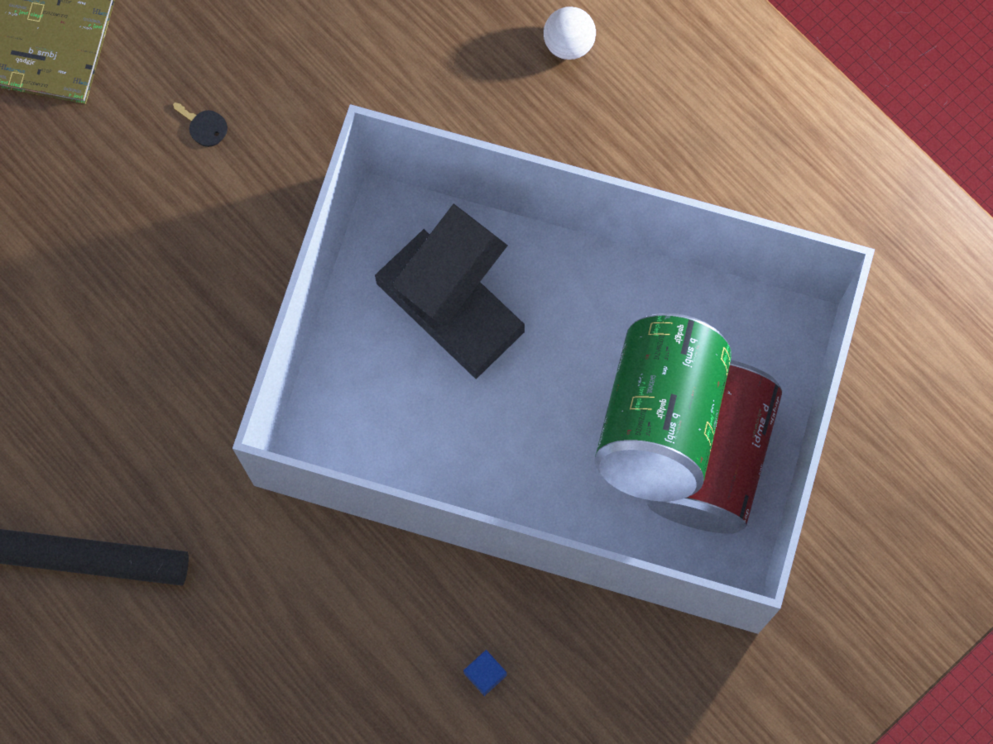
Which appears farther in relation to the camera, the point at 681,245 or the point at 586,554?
the point at 681,245

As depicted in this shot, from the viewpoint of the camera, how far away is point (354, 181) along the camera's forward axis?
1.486m

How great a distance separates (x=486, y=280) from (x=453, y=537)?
0.203m

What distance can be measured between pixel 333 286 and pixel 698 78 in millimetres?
326

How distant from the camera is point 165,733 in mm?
1414

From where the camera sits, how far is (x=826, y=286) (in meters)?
1.464

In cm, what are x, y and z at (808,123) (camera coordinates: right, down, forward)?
(23.9, -19.1, 153.4)

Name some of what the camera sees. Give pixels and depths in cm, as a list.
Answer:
- can (664, 407): 131.6 cm
- cube (485, 673): 140.2 cm

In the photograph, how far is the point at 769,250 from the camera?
1.428 metres

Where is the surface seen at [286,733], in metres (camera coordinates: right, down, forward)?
(-0.148, 0.256, 1.413)

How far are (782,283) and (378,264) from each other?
0.302 m

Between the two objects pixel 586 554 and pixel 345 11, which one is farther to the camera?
pixel 345 11

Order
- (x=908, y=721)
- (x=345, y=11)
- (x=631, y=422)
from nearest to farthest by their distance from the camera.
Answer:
(x=631, y=422)
(x=345, y=11)
(x=908, y=721)

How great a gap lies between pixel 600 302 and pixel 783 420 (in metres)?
0.161

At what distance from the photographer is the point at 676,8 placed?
1.560 meters

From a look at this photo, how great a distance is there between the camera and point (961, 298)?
149.6 cm

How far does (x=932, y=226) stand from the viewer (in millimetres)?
1512

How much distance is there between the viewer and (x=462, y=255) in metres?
1.430
